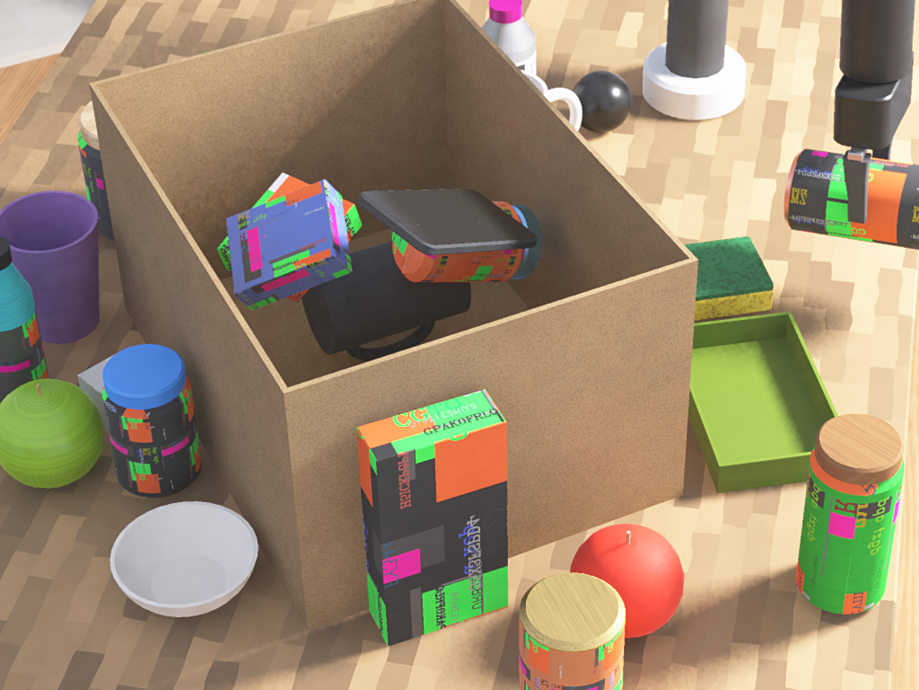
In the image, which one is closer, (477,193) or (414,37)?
(477,193)

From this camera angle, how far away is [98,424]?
1539 mm

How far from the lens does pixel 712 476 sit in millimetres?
1550

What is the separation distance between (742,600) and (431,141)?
0.513 m

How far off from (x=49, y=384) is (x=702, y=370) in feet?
1.661

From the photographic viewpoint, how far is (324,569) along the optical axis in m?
1.414

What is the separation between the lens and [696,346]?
1660mm

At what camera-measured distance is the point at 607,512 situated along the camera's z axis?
4.960 feet

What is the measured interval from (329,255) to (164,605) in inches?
10.85

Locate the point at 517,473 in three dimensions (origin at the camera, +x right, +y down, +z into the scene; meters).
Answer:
(0.040, 0.090, 1.444)

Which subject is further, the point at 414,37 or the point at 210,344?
the point at 414,37

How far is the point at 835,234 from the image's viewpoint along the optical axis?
1649 mm

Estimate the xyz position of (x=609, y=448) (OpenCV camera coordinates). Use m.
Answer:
(0.107, 0.073, 1.471)

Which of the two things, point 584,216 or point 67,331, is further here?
point 67,331

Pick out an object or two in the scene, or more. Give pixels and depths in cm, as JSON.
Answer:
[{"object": "jar", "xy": [850, 513], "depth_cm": 137.5}]

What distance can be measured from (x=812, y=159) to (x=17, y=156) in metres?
0.728

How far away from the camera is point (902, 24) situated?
5.035ft

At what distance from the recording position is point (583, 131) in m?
1.906
